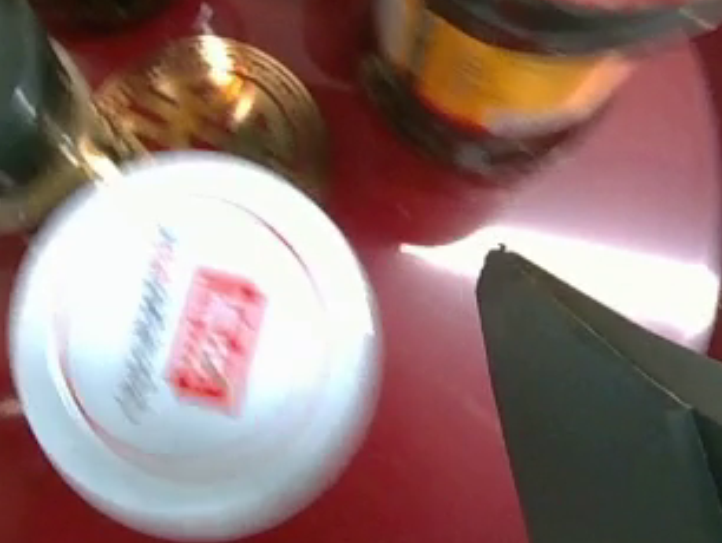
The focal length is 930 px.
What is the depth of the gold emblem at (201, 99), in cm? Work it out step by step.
True size ≈ 6.4 cm
Edges: (105, 79), (324, 126)
Size in the image = √((324 − 105)² + (126 − 79)²) = 224 px
Distance from the camera = focal length × true size ÷ size in the image = 930 × 6.4 ÷ 224 = 26.6 cm
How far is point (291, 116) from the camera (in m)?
0.261
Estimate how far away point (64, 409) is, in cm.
15.4
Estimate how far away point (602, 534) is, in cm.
9.6
